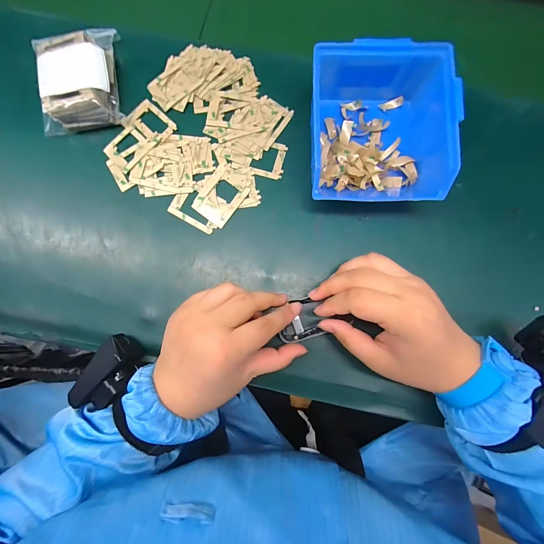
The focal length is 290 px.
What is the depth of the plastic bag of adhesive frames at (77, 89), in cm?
30.8
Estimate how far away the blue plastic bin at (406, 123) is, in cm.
27.5
